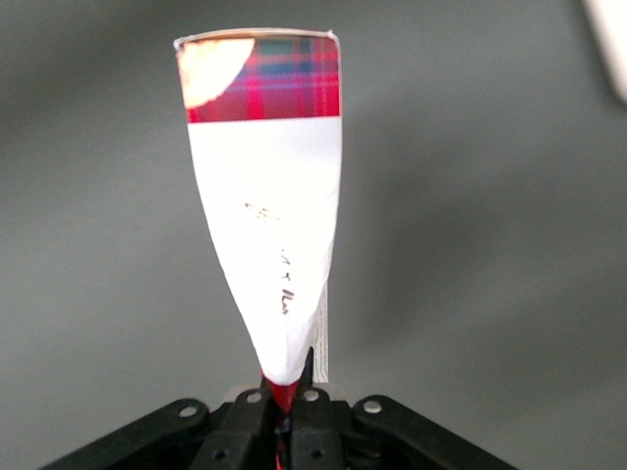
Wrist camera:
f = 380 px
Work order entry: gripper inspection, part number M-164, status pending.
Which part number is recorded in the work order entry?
M-164
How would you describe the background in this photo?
A plain, blurry grey surface
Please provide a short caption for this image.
Plaid-trimmed white package in a black gripper
How far off is the surface at (43, 385) from whoever took this picture?
437 millimetres
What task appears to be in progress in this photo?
A black gripper is holding a white and red plaid package by one end.
